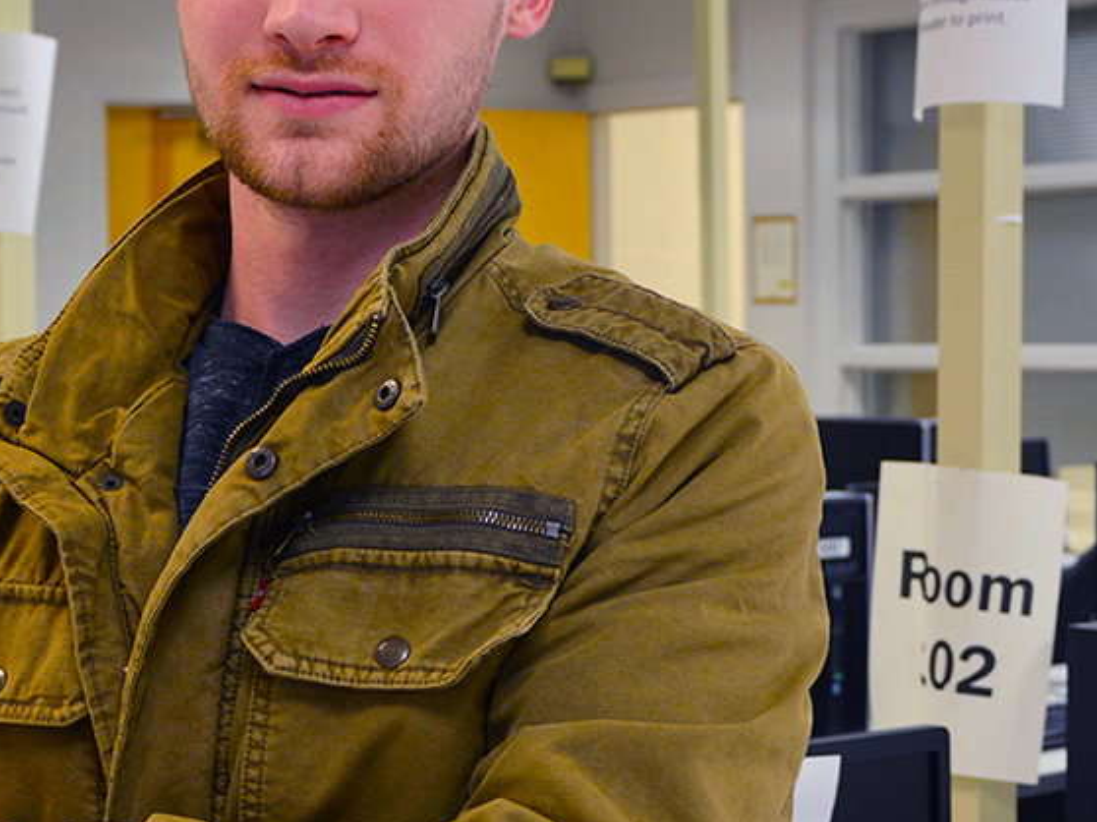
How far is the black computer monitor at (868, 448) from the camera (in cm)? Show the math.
Opposite edges: (822, 453), (936, 453)
Real size ~ 28.9 cm
Size in the image = 936 - 822 = 114 px
Focal length ~ 2380 px
Depth = focal length * real size / size in the image = 2380 * 28.9 / 114 = 603.4 cm
